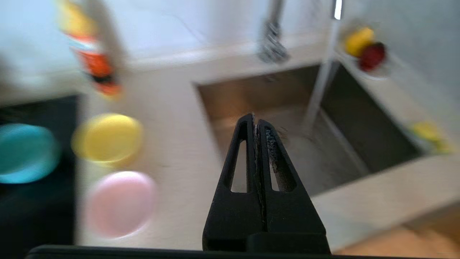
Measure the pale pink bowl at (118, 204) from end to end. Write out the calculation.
Physical span ~ 11.8 cm
Endpoints: (87, 204), (154, 204)
Span in the image = 154 - 87 = 67 px
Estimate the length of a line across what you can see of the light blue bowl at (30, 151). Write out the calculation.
Physical span ~ 11.4 cm
Endpoints: (30, 125), (30, 182)
Span in the image = 182 - 125 = 57 px
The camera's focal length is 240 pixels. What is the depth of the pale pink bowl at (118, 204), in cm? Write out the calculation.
Distance from the camera = focal length * physical span / span in the image = 240 * 11.8 / 67 = 42.3 cm
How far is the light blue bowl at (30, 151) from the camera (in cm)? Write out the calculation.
Distance from the camera = focal length * physical span / span in the image = 240 * 11.4 / 57 = 48.0 cm
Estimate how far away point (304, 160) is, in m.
0.78
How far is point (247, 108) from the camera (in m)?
0.83
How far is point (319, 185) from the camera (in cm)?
73.3
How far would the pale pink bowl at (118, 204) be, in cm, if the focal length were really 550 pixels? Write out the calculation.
Distance from the camera = focal length * physical span / span in the image = 550 * 11.8 / 67 = 96.9 cm
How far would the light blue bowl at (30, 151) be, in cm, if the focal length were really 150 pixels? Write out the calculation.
Distance from the camera = focal length * physical span / span in the image = 150 * 11.4 / 57 = 30.0 cm
